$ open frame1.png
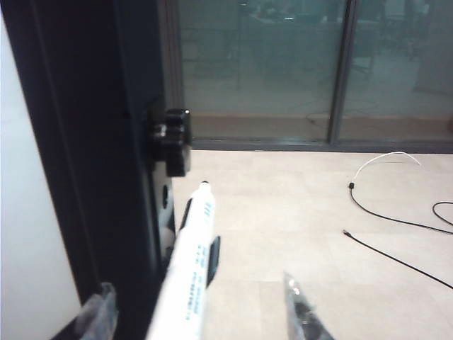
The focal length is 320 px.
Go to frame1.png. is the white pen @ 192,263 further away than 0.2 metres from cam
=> Nope
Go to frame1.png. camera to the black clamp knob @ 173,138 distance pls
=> 0.09 metres
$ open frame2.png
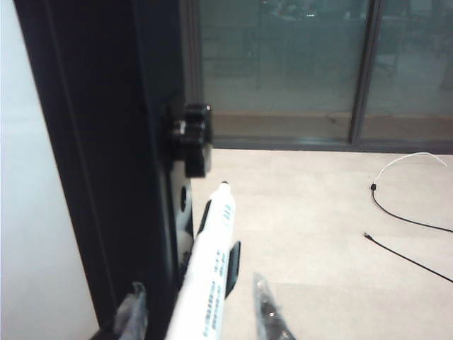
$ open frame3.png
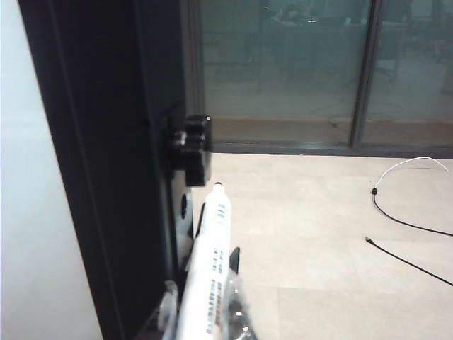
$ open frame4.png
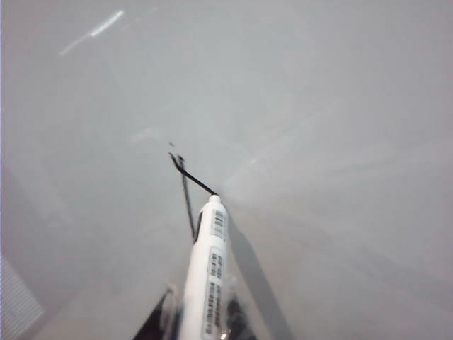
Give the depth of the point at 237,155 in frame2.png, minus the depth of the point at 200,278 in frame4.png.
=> 2.00 metres
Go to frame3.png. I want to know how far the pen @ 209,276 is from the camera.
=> 0.11 metres
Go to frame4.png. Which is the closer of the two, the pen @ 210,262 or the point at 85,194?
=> The pen @ 210,262
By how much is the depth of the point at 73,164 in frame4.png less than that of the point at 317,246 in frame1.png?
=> 1.13 metres
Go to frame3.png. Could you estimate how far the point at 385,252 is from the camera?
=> 1.35 metres
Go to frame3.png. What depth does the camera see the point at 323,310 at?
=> 1.09 metres
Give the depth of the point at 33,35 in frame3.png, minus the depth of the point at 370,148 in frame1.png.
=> -2.12 metres
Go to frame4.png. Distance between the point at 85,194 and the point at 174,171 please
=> 0.09 metres
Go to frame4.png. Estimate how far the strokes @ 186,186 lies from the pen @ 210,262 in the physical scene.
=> 0.09 metres
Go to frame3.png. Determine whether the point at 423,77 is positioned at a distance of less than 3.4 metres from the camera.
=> Yep
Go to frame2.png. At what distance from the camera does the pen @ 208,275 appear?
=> 0.10 metres
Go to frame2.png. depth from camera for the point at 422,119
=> 2.05 metres
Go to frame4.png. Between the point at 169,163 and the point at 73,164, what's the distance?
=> 0.09 metres
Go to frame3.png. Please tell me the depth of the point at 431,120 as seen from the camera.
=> 2.04 metres
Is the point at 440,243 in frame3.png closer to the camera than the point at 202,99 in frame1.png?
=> Yep
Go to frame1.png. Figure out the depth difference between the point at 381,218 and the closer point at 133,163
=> 1.48 metres
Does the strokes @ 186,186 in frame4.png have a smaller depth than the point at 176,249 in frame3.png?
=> Nope
